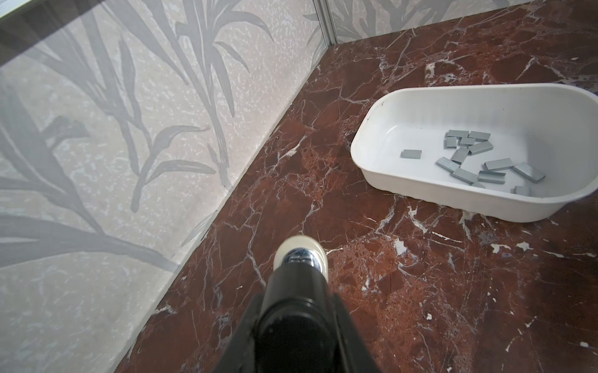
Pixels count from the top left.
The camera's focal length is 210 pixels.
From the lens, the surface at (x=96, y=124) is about 33.0 centimeters away.
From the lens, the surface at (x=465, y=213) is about 27.2 centimeters away.
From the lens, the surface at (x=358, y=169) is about 38.1 centimeters away.
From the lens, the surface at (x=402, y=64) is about 49.3 centimeters away.
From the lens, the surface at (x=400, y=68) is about 48.8 centimeters away.
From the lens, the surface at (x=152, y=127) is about 39.0 centimeters away.
